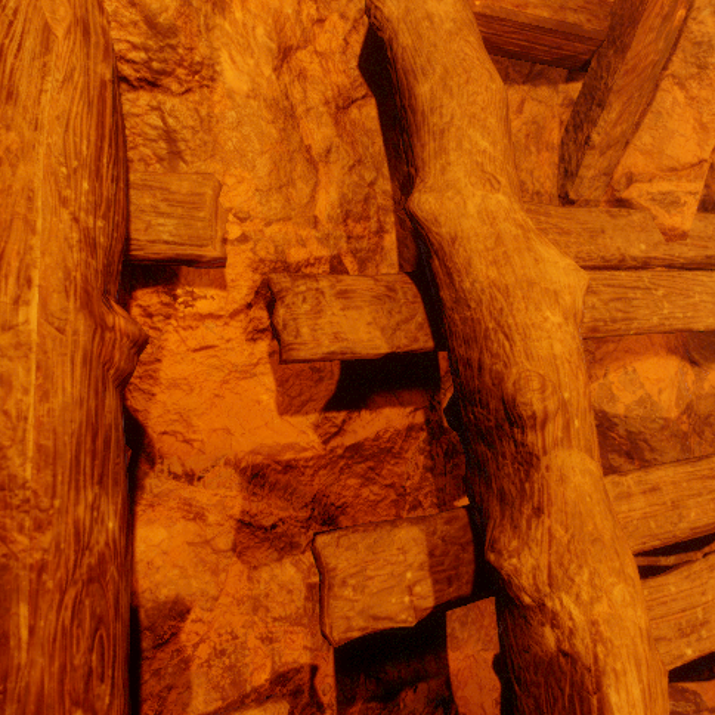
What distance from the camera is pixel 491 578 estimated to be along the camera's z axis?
3.89 feet

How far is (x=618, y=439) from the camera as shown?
1.98 metres

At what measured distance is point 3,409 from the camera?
736 mm

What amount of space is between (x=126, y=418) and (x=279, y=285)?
0.55 m

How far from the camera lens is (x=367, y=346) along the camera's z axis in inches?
52.8

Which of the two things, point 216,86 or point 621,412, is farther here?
point 621,412

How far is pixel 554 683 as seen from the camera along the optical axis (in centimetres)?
98

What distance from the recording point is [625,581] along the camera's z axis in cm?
99

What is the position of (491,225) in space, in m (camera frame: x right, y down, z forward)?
(0.34, -0.34, 1.21)

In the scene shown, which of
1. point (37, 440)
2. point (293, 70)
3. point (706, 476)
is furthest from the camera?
point (706, 476)

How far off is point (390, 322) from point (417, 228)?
10.9 inches

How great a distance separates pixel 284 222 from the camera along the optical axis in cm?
142

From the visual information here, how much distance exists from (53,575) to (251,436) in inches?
29.1

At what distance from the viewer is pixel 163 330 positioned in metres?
1.29

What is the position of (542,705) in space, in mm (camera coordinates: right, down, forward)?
(388, 729, 994)

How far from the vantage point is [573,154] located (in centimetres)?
186

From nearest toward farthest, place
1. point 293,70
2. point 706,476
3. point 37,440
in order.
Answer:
point 37,440 < point 293,70 < point 706,476

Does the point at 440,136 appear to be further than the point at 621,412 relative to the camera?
No

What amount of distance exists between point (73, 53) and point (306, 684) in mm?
1768

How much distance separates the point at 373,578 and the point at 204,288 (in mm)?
886

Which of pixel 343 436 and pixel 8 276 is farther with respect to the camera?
pixel 343 436

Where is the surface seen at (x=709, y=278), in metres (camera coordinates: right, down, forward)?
(1.42, -0.32, 1.92)

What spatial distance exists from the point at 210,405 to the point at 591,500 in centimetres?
103
